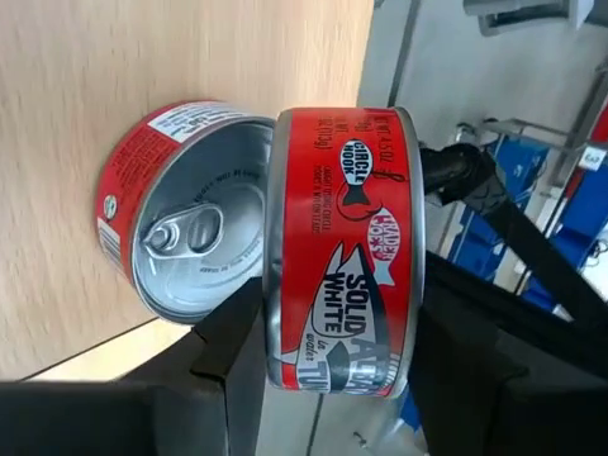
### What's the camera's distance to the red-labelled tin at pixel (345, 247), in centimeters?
8.5 centimeters.

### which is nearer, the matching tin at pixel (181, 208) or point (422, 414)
Point (422, 414).

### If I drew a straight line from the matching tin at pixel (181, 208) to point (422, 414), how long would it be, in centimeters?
9.3 centimeters.

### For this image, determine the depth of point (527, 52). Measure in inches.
107.5 inches.

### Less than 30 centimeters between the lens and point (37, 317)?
Yes.

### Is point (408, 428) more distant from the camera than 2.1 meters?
Yes.

